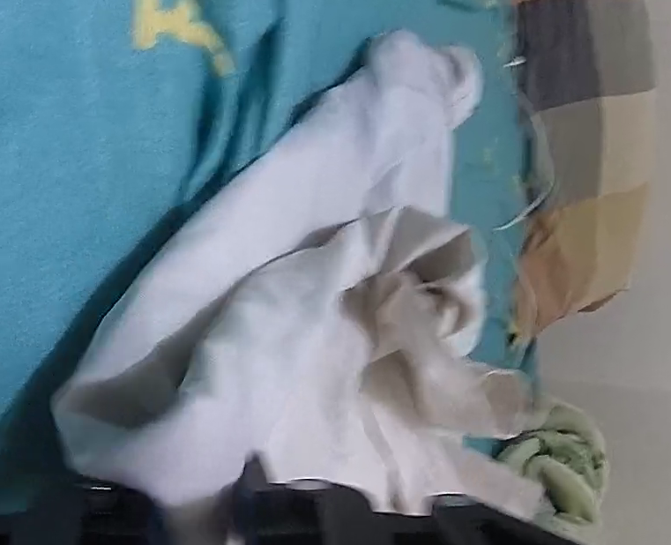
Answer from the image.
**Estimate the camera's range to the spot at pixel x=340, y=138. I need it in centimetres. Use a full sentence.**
The range from the camera to the spot at pixel x=340, y=138 is 25.7 centimetres.

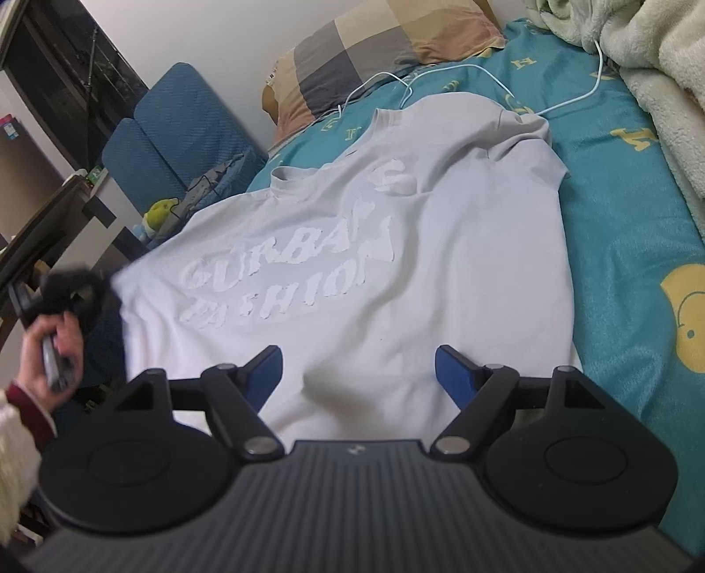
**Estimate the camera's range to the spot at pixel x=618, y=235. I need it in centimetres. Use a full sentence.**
The range from the camera to the spot at pixel x=618, y=235 is 17.4 centimetres.

